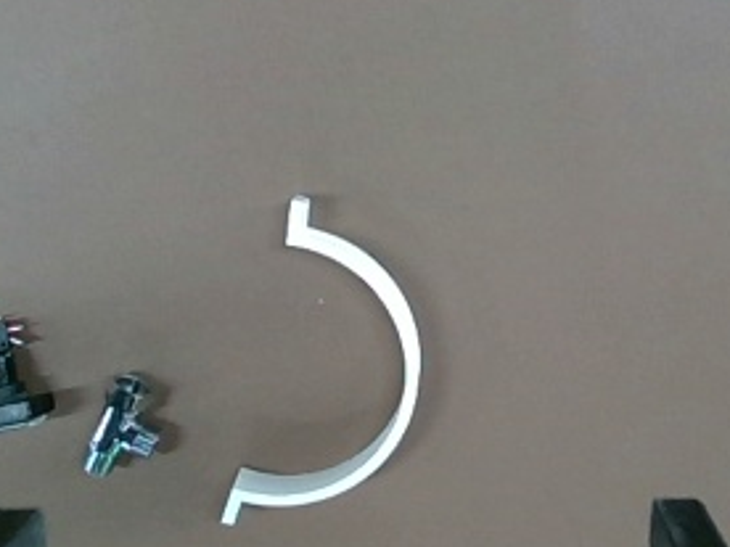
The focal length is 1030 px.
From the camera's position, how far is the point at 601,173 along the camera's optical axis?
0.575 meters

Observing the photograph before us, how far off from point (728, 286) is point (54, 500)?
42.1 centimetres

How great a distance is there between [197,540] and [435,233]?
237 millimetres

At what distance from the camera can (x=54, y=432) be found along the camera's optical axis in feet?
2.100

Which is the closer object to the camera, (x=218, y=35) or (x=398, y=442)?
(x=218, y=35)

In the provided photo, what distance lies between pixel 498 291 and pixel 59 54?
0.944 feet

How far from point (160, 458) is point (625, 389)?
27.9 centimetres

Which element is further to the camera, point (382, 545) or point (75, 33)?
point (382, 545)

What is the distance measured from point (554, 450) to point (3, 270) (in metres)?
0.341

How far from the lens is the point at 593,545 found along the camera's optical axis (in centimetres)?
62.5

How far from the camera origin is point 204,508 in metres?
0.642

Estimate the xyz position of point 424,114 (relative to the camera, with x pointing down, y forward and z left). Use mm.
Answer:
(-91, 577, -34)

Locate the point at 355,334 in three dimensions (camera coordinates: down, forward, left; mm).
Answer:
(34, 610, 5)

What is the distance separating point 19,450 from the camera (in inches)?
25.37

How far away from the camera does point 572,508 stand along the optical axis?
0.621 meters

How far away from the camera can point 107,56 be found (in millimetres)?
586

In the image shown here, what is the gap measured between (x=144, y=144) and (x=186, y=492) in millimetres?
211

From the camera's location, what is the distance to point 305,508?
2.088 feet

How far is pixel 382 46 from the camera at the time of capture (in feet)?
1.871

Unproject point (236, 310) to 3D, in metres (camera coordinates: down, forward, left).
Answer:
(0.020, 0.613, 0.074)
